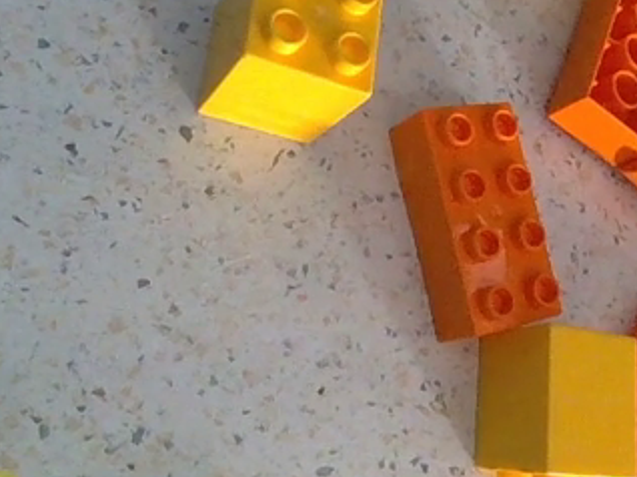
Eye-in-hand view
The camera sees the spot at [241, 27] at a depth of 178 millimetres.
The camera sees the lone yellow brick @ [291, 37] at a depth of 174 millimetres.
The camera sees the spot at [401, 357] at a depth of 214 millimetres.
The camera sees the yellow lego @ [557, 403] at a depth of 194 millimetres.
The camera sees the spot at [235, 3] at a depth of 190 millimetres.
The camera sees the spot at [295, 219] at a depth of 210 millimetres.
